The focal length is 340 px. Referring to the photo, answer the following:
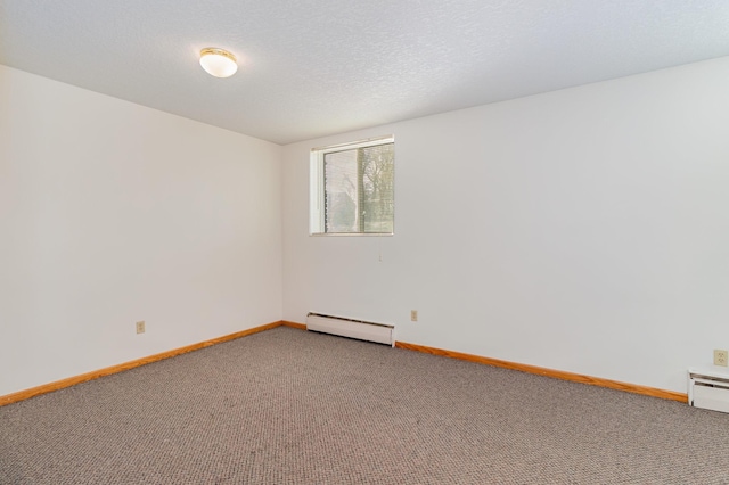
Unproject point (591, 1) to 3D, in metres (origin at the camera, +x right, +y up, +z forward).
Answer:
(1.16, 1.23, 1.72)

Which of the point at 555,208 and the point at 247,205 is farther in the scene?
the point at 247,205

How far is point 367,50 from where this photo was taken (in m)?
2.15

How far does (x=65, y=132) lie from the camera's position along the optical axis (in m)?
2.63

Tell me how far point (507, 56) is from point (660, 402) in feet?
8.58

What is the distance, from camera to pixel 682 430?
6.57 ft

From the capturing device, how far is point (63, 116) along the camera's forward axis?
8.59ft

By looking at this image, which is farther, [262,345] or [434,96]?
[262,345]

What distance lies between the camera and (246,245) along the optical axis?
161 inches

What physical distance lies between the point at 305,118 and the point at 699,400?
12.7ft

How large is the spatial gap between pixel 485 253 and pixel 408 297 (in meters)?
0.92

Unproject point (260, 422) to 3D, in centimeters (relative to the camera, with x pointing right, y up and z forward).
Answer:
(-65, -112, 208)

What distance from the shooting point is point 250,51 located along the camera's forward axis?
7.08 feet

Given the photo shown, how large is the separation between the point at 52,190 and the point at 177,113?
1.25 metres

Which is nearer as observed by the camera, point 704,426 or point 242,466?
point 242,466

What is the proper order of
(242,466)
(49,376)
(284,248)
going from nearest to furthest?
(242,466) < (49,376) < (284,248)

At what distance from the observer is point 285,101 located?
299cm

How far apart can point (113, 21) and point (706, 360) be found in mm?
4285

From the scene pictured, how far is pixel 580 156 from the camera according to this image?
2.69m

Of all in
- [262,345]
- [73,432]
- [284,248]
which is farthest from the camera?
[284,248]

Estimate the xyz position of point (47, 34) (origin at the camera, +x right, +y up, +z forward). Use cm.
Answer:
(-187, 123, 199)

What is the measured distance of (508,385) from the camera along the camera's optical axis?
2641 millimetres

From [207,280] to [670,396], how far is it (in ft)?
13.6
